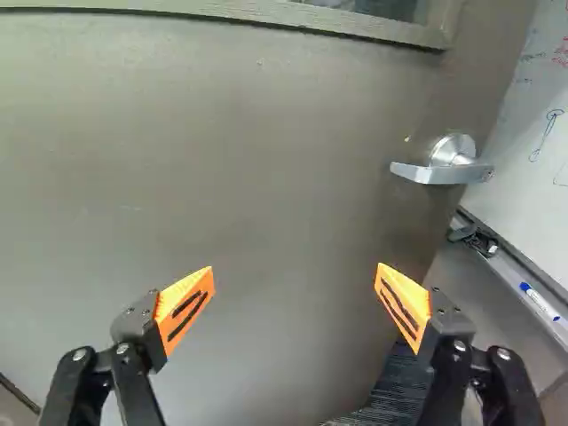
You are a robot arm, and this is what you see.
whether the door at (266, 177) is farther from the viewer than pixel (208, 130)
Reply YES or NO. YES
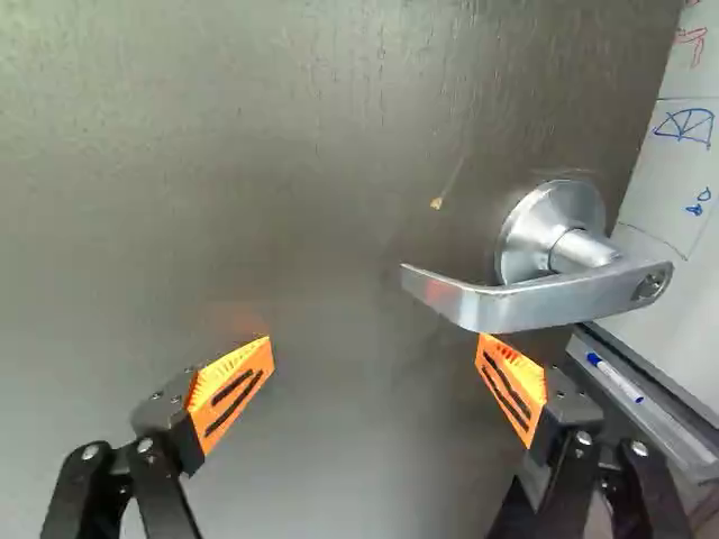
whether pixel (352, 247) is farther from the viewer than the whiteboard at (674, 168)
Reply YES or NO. NO
